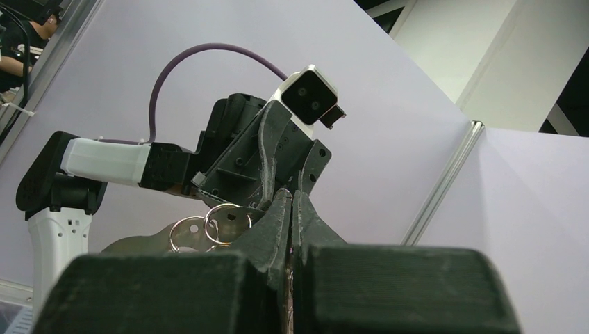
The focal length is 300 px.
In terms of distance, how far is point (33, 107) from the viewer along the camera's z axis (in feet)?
1.762

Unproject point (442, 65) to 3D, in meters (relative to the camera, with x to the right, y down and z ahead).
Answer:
(0.794, -0.527, 1.561)

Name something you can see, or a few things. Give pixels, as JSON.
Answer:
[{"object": "keyring", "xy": [225, 221]}]

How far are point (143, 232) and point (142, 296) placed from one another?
0.726m

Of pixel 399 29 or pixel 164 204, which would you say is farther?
pixel 399 29

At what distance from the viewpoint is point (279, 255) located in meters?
0.076

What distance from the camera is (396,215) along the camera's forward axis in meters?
0.934

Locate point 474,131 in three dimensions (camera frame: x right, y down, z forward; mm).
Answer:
(589, -107, 951)

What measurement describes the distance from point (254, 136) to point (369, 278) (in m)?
0.215

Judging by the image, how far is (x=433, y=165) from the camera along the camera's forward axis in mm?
947

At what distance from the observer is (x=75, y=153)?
424mm

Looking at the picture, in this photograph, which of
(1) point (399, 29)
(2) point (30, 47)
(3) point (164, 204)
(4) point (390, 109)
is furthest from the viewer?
(1) point (399, 29)

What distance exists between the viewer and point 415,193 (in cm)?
94.4

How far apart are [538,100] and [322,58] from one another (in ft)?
4.825

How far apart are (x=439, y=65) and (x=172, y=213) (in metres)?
1.534

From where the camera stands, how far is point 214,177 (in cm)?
22.3

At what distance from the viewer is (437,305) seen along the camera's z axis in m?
0.030

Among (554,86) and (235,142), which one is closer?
(235,142)
